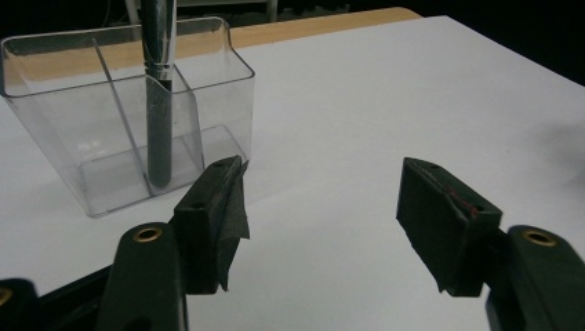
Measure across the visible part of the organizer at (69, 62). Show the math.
True size ≈ 11.6 cm
Opposite edges: (121, 28), (138, 201)
Apparent size = √((138 - 121)² + (201 - 28)²) = 174 px
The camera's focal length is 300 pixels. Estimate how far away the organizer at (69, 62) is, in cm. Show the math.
Distance = focal length · true size / apparent size = 300 · 11.6 / 174 = 20.0 cm
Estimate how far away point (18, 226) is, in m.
0.190
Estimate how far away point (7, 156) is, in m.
0.229
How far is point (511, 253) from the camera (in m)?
0.063
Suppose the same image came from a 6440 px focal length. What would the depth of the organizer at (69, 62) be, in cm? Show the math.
Distance = focal length · true size / apparent size = 6440 · 11.6 / 174 = 429.3 cm
